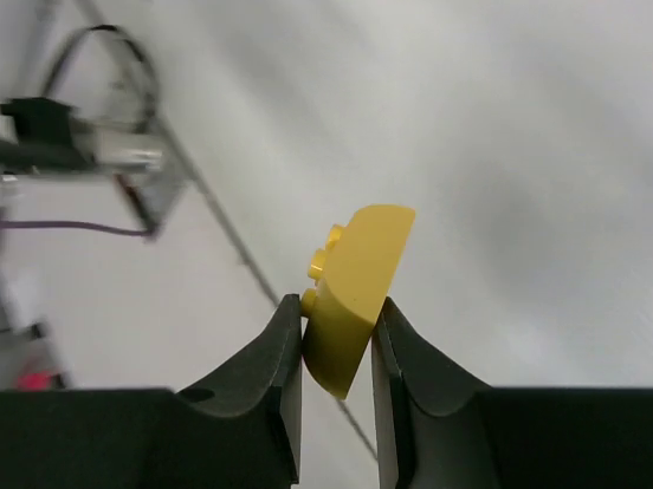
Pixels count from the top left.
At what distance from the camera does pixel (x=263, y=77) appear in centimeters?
47.8
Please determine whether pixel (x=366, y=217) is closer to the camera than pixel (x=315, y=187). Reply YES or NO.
YES
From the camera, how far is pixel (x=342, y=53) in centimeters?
41.6
